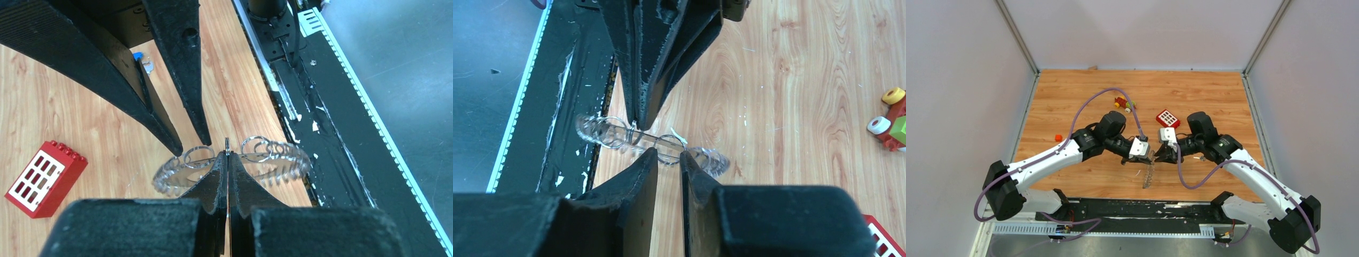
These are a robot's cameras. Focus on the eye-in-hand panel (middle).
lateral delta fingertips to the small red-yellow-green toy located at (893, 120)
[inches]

right: 13.3

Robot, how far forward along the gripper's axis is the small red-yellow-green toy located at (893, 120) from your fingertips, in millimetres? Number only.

150

